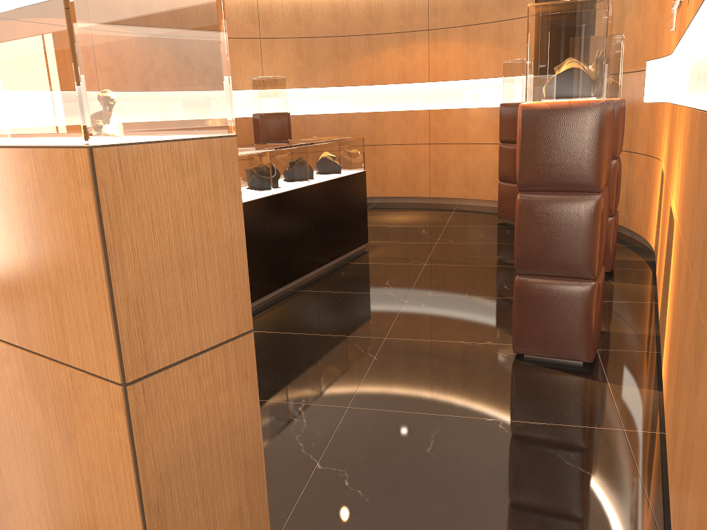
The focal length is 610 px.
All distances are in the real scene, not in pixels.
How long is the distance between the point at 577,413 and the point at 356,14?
785cm

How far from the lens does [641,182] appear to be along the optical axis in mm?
6356

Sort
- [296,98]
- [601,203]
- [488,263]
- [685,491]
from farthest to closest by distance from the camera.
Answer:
[296,98]
[488,263]
[601,203]
[685,491]

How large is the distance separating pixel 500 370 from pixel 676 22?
313 cm

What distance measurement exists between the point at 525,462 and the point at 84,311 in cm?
199

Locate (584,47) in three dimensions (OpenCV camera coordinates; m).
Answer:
(1.19, -1.12, 3.16)

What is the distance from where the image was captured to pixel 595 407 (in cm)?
307

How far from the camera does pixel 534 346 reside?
362cm

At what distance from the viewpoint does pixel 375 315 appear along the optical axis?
15.0 feet

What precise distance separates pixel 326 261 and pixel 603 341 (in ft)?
9.23

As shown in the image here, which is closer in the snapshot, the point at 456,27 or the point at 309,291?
the point at 309,291

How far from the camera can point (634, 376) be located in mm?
3400

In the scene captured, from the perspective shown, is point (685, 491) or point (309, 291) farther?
point (309, 291)

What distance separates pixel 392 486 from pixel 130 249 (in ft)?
5.39

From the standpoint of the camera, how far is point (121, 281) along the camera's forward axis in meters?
1.30

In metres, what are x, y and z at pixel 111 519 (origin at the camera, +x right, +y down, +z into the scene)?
(-0.60, 0.63, 1.51)

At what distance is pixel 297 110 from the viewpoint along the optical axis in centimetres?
964

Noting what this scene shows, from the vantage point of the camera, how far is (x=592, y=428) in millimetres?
2883

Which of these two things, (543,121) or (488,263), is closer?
(543,121)

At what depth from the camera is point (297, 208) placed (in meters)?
5.37

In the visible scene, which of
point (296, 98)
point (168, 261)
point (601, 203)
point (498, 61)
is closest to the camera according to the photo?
point (168, 261)

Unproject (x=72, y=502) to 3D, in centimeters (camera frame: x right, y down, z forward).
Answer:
(-74, 63, 162)

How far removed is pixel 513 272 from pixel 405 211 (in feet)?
12.0
